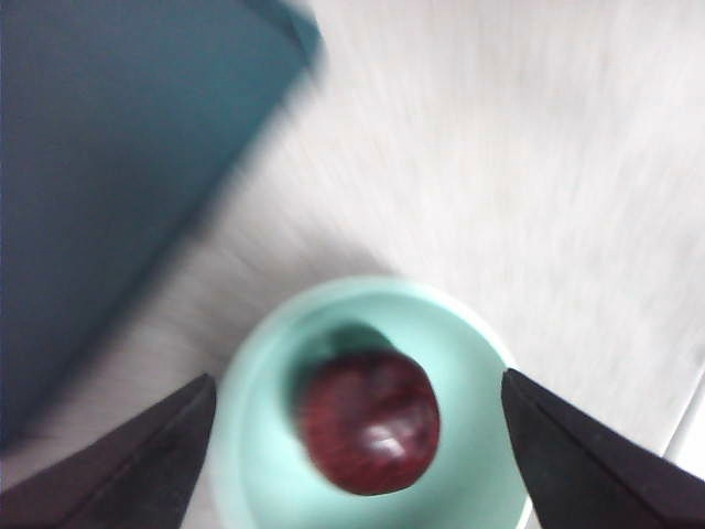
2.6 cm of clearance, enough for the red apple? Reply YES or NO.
NO

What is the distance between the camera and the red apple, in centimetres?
Depth: 18.3 cm.

